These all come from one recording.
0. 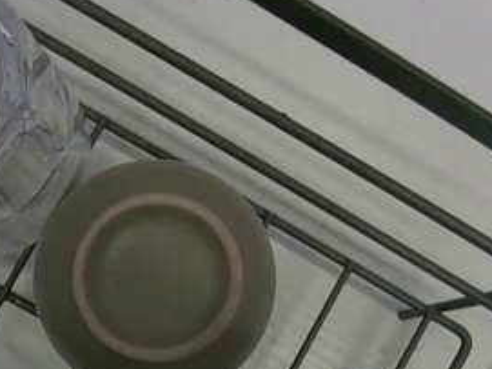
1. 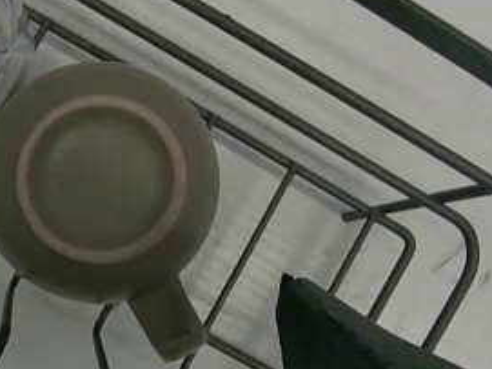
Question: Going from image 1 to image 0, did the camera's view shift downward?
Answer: No.

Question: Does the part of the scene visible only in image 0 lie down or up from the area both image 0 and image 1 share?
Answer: Up.

